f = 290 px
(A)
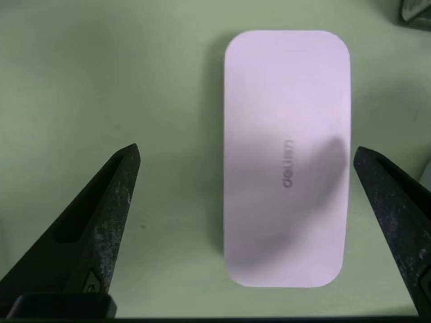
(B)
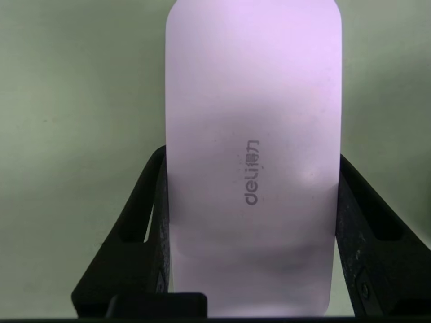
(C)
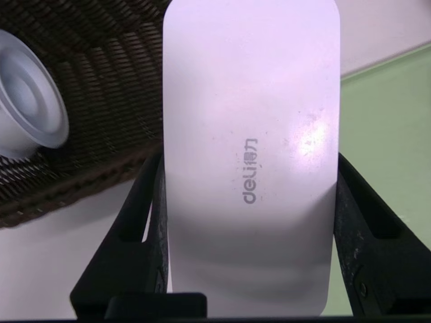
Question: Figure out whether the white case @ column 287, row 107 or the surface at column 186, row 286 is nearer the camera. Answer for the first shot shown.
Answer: Pretty sure it's the white case @ column 287, row 107.

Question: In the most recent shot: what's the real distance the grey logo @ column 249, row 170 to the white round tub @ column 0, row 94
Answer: approx 20.9cm

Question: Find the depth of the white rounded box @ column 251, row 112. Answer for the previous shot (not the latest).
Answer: It's 10.5cm away.

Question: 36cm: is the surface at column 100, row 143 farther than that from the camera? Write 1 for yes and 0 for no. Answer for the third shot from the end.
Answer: 0

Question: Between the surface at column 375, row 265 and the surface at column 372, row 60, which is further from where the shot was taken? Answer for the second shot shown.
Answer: Probably the surface at column 372, row 60.

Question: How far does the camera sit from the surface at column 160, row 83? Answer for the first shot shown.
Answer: About 16.8cm.

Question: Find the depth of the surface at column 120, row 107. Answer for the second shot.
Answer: Roughly 13.7cm from the viewpoint.

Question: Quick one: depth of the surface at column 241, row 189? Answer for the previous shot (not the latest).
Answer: 10.9cm from the camera.

